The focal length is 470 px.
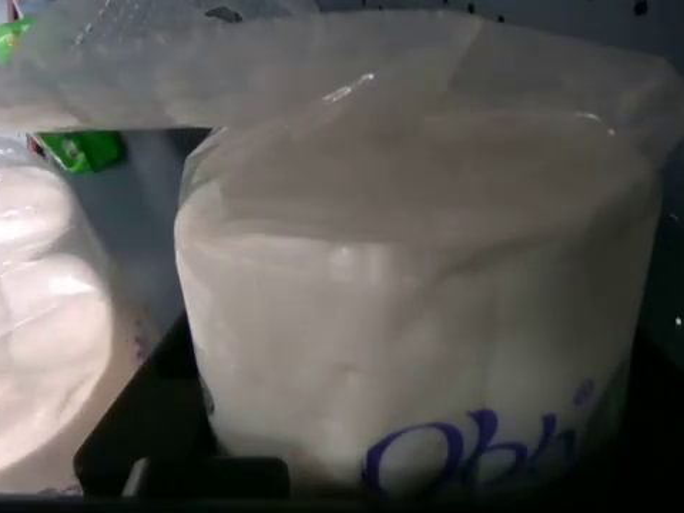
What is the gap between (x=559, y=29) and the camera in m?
0.25

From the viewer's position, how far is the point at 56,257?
0.616ft

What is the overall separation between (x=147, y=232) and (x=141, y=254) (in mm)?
28

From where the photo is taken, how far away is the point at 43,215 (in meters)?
0.20

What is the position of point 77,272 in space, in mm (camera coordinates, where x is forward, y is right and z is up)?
(181, -99, -6)

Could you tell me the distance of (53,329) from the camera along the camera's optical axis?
0.529ft

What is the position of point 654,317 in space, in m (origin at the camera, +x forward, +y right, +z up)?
(0.242, 0.161, -0.031)

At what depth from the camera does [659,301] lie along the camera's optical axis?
0.24 metres

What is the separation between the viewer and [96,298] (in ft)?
0.56

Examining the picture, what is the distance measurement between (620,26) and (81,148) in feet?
1.61

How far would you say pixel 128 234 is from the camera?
45.3 cm

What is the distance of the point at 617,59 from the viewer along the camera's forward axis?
220 millimetres

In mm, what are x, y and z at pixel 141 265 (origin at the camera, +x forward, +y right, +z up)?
(420, -176, -8)

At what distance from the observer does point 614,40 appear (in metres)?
0.23
